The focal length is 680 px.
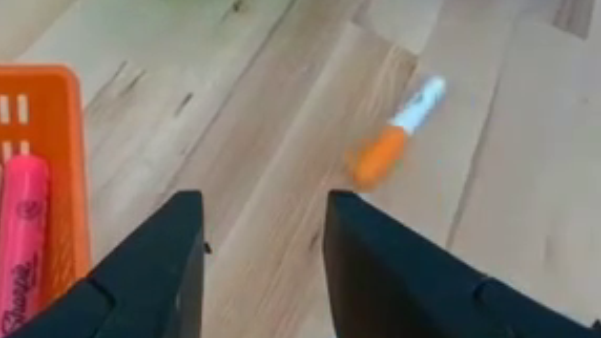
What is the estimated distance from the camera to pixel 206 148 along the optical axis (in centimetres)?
31.6

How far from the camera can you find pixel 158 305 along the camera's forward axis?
0.07m

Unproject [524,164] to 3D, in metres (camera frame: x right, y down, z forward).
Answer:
(0.111, -0.003, 0.363)

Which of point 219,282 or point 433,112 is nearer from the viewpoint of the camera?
point 219,282

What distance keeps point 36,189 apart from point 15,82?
0.141ft

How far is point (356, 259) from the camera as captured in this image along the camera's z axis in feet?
0.30

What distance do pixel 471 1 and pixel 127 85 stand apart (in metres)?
0.22

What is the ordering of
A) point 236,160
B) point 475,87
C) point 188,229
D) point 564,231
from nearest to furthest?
point 188,229 < point 236,160 < point 564,231 < point 475,87

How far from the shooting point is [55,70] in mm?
244

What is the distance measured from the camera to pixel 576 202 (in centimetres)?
35.8

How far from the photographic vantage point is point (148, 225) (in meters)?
0.09

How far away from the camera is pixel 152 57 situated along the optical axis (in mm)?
336

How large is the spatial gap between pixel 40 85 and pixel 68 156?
0.112 ft

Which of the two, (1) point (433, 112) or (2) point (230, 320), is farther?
(1) point (433, 112)

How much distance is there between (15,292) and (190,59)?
6.04 inches

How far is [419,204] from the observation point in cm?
33.2

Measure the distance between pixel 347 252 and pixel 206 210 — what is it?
207mm

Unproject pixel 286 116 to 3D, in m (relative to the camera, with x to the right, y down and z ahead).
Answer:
(-0.008, -0.026, 0.339)

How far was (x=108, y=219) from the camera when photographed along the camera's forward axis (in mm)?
282

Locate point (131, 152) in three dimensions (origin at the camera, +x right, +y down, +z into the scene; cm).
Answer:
(-7.7, -0.8, 30.3)

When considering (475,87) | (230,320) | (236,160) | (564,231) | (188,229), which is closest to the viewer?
(188,229)

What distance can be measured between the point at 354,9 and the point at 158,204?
0.576 ft

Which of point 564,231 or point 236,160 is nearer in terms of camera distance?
point 236,160
